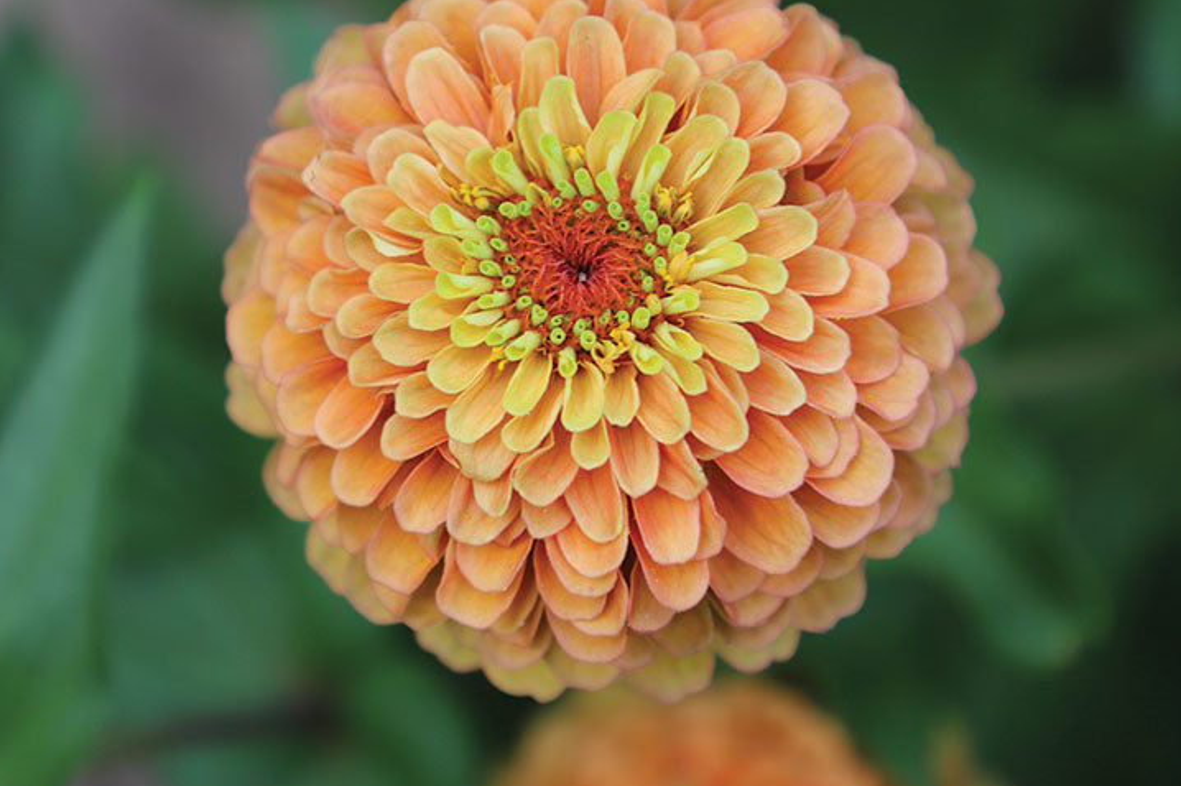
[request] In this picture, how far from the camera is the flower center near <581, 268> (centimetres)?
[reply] 20.5 cm.
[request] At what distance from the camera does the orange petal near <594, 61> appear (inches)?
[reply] 7.9 in.
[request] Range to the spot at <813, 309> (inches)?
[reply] 7.8 in.
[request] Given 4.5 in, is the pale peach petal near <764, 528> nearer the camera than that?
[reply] No.
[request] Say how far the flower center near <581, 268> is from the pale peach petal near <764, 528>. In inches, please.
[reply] 1.2 in.
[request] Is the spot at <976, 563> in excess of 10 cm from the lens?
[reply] Yes.
